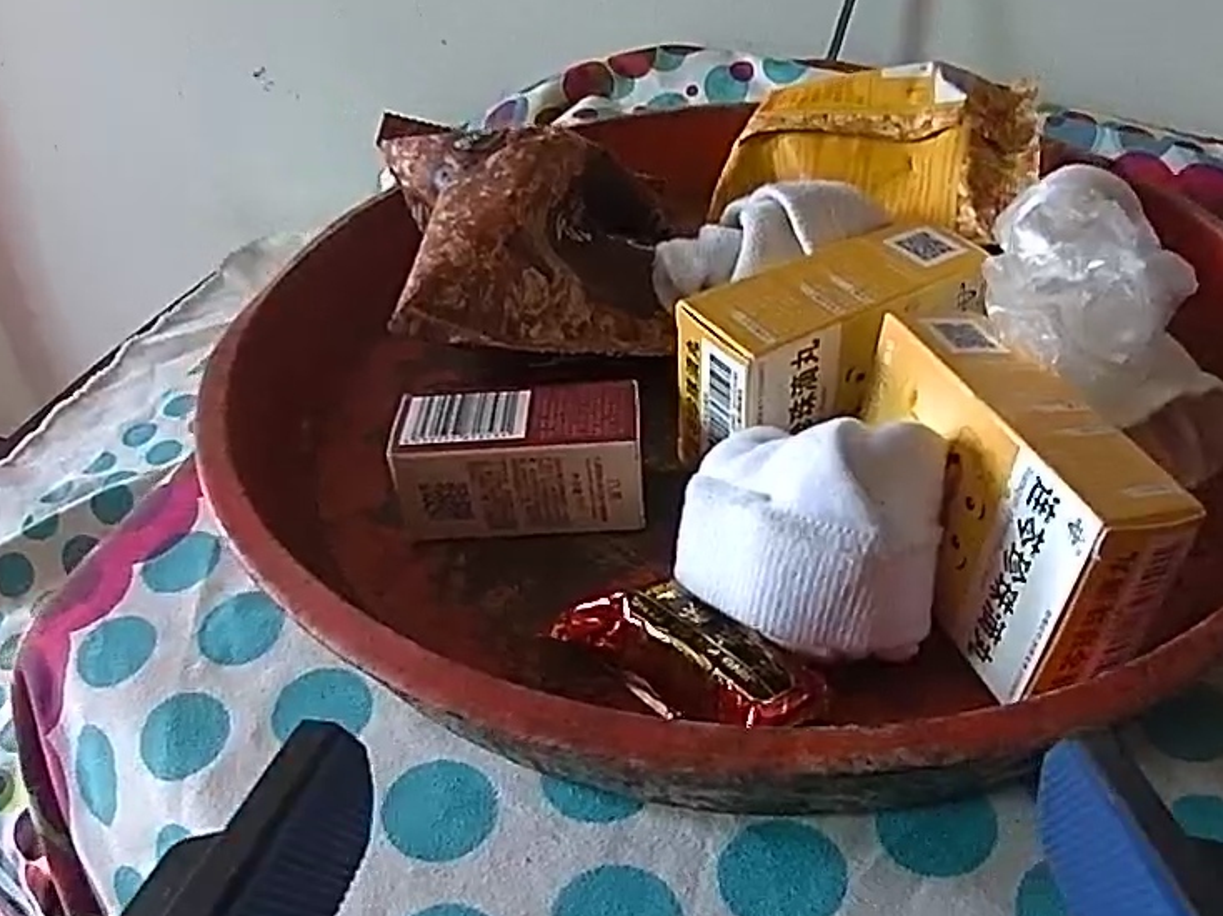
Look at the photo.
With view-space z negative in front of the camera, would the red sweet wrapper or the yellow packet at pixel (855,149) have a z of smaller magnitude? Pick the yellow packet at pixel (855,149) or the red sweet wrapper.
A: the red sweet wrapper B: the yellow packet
A
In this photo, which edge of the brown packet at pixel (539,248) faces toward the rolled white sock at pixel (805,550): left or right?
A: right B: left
A
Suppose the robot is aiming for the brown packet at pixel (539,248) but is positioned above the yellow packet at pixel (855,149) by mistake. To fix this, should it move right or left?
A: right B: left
B
